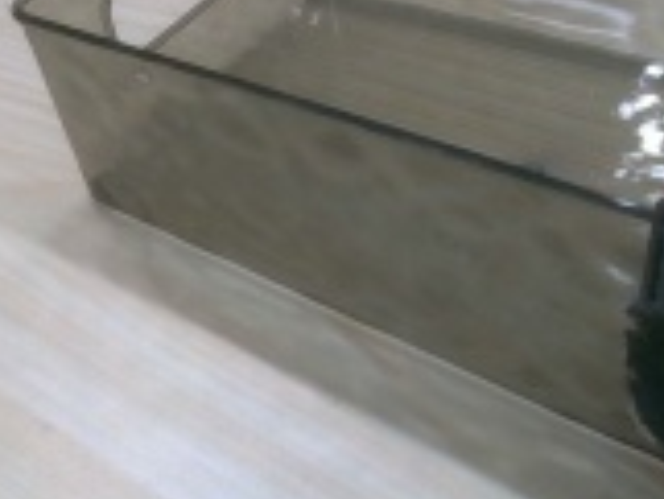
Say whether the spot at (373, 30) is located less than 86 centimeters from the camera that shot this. yep
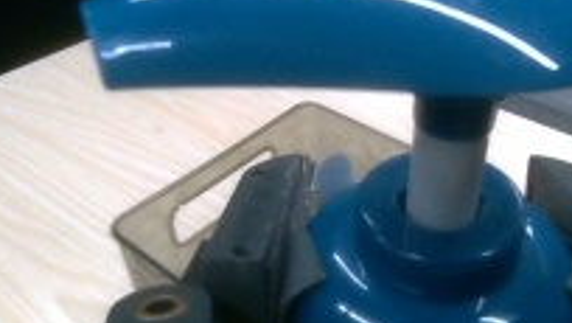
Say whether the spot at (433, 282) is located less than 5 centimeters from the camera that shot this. nope
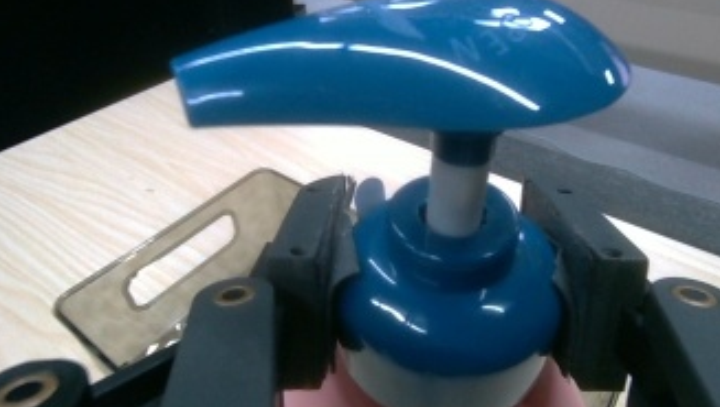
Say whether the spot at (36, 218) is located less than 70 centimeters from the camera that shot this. yep
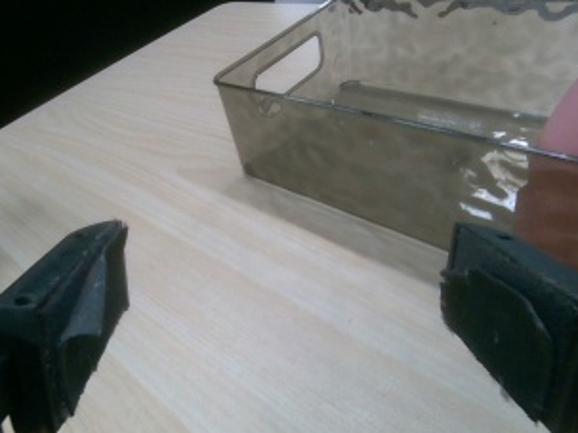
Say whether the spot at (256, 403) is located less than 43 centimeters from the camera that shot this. yep
